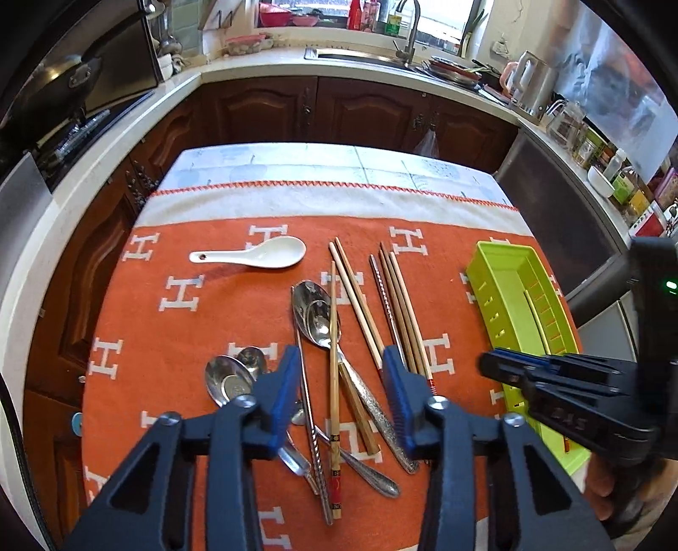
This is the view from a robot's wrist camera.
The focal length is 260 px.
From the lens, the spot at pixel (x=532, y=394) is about 0.11 metres away.
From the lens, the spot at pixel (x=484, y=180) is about 0.47 metres away.
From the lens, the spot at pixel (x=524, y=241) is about 0.37 metres away.
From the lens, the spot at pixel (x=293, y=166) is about 0.38 metres away.
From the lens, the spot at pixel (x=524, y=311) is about 0.29 metres away.
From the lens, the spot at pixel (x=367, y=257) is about 0.30 metres away.
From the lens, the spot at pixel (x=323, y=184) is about 0.36 metres away.
